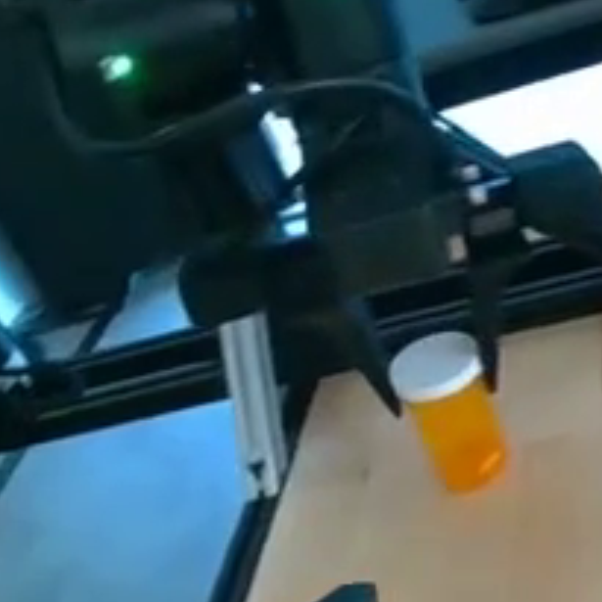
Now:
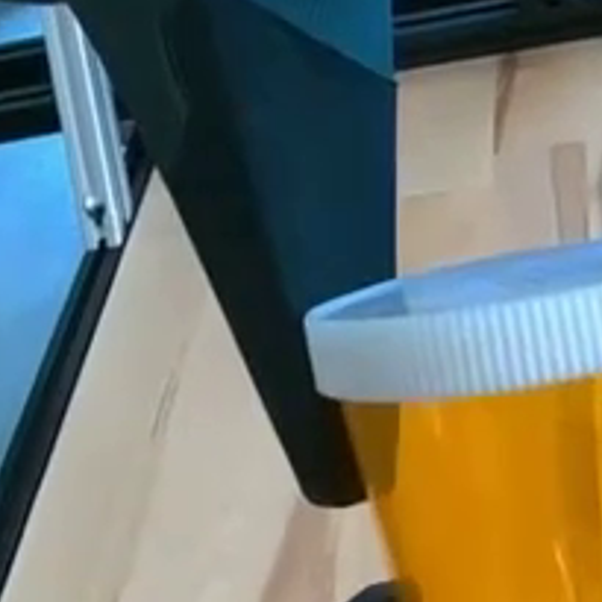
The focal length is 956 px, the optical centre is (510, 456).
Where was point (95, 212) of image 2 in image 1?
[255, 467]
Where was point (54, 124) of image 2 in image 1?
[220, 392]
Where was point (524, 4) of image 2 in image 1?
out of view
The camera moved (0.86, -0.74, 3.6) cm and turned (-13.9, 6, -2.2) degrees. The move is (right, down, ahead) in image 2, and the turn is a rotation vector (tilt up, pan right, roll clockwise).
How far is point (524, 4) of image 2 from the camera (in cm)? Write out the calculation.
Same point in image 1: out of view, so can't triangulate
Estimated depth ≈ 47.9 cm
